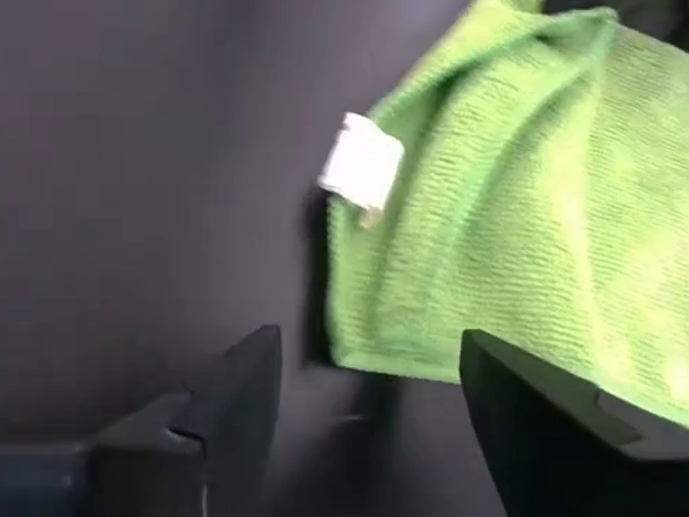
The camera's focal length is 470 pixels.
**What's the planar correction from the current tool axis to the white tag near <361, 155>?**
left: 2 mm; up: 38 mm

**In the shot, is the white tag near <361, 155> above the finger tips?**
yes

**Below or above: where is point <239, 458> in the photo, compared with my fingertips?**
below

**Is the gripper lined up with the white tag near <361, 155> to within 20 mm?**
no

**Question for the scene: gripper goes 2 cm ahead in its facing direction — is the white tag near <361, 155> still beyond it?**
yes

